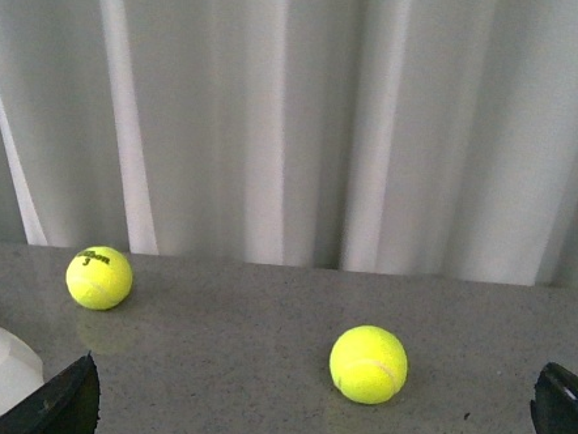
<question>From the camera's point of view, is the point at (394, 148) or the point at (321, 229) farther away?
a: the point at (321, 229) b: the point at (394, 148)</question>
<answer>a</answer>
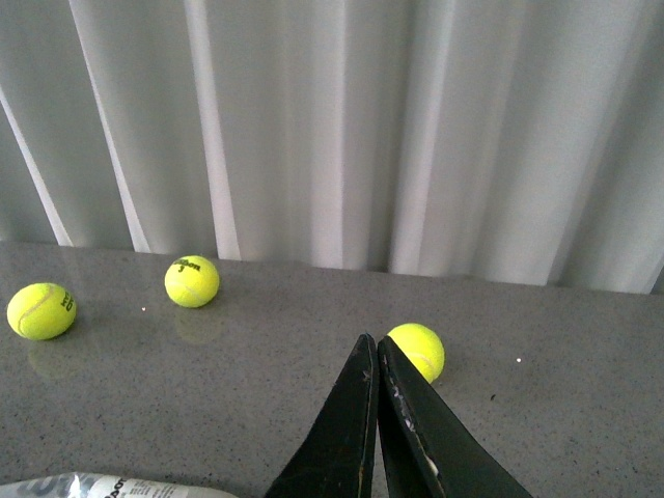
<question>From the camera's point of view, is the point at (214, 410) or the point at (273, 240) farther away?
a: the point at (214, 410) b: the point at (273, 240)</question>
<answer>b</answer>
